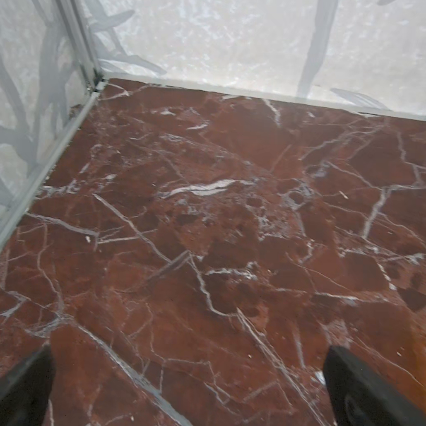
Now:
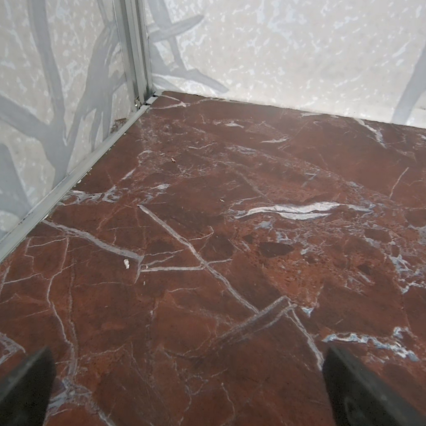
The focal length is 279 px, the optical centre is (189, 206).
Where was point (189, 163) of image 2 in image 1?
[130, 154]
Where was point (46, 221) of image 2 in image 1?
[28, 213]
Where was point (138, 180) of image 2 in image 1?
[92, 172]
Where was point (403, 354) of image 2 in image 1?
[249, 277]
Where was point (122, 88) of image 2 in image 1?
[73, 76]
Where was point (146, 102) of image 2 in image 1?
[96, 87]
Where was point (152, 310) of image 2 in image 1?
[106, 267]
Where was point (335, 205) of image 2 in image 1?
[231, 181]
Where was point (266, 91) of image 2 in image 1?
[197, 73]
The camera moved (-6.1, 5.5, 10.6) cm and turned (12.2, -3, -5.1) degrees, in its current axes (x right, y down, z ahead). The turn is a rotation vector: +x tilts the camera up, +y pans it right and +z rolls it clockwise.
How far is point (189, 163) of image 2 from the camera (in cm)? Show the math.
Same point in image 1: (130, 154)
Lens distortion: small
With the camera's turn undone = (130, 154) rotated by (-12.2, 3, 5.1) degrees = (148, 210)
Shift in y = 210 − 163 = 47 px
Pixels from centre = 210 − 206 = 4 px
Depth = (focal length × move down − pixels from centre × move ahead) / shift = (279 × 5.5 − 4 × 10.6) / 47 = (1534.5 − 42.4) / 47 = 1492.1 / 47 = 31.7 cm
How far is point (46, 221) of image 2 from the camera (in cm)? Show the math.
Same point in image 1: (28, 213)
Lens distortion: small
With the camera's turn undone = (28, 213) rotated by (-12.2, 3, 5.1) degrees = (41, 259)
Shift in y = 259 − 221 = 38 px
Pixels from centre = 259 − 206 = 53 px
Depth = (focal length × move down − pixels from centre × move ahead) / shift = (279 × 5.5 − 53 × 10.6) / 38 = (1534.5 − 561.8) / 38 = 972.7 / 38 = 25.6 cm
